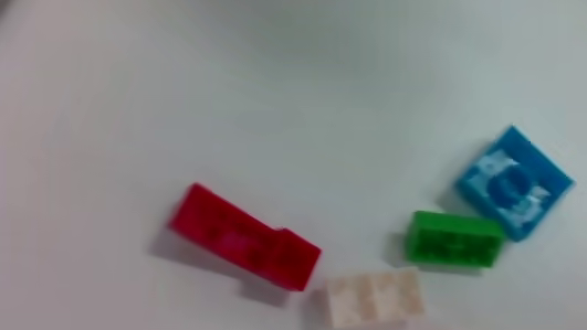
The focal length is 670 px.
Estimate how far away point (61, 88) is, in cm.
23.8
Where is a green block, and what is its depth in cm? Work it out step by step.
Location: (440, 238)
Opposite edges: (407, 235), (501, 245)
Span in pixels = √((501 - 407)² + (245 - 235)²) = 95 px
Actual span ≈ 3.4 cm
Distance = focal length · actual span / span in pixels = 670 · 3.4 / 95 = 24.0 cm
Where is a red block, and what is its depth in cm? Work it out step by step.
Location: (276, 255)
Opposite edges: (181, 206), (311, 272)
Span in pixels = √((311 - 181)² + (272 - 206)²) = 146 px
Actual span ≈ 4.8 cm
Distance = focal length · actual span / span in pixels = 670 · 4.8 / 146 = 22.0 cm
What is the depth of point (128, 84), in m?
0.244
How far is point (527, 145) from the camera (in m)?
0.257
